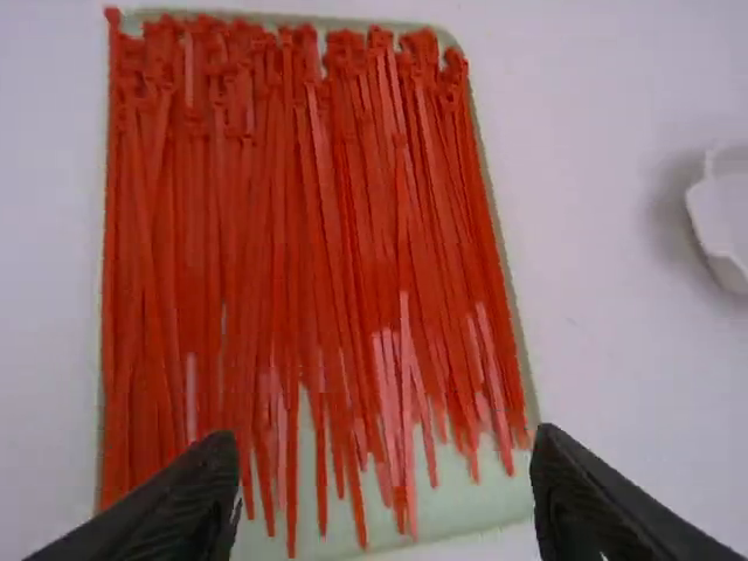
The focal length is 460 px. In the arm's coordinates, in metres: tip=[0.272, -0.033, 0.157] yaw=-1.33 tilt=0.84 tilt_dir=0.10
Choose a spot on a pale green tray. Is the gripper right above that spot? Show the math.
Pale green tray: pixel (472, 514)
Going straight down, the gripper lands at: (335, 458)
Gap right in the image ~ 0.086 m
Gap up in the image ~ -0.034 m
Image right, in the arm's axes = (cos(yaw), sin(yaw)) = (cos(-1.33), sin(-1.33)) = (0.238, -0.971)
Image up, in the arm's axes = (-sin(yaw), cos(yaw)) = (0.971, 0.238)
Move = gap right * image right + gap up * image up = 0.086 * (0.238, -0.971) + (-0.034) * (0.971, 0.238) = (-0.013, -0.092) m
Goal = tip + move = (0.272, -0.033) + (-0.013, -0.092) = (0.259, -0.125) m
Distance to move = sqrt((-0.013)**2 + (-0.092)**2) = 0.093 m
Lined up (within 0.02 m)? 0.093 >= 0.02, so no
